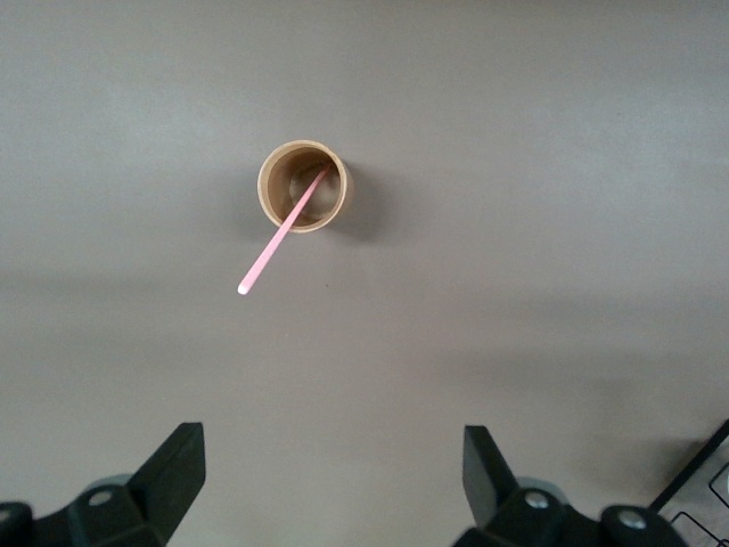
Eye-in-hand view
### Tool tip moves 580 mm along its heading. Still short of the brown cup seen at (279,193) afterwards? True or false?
False

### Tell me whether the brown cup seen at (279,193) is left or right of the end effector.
Left

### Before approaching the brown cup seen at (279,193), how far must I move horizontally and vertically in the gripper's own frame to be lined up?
Left 76 mm and up 110 mm

